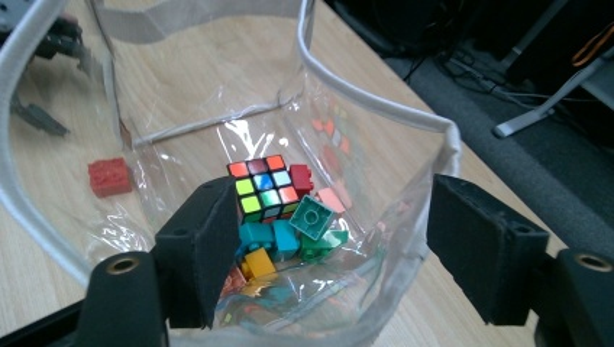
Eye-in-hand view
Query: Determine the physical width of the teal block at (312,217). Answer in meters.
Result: 0.033 m
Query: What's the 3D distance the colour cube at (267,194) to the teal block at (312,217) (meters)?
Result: 0.047 m
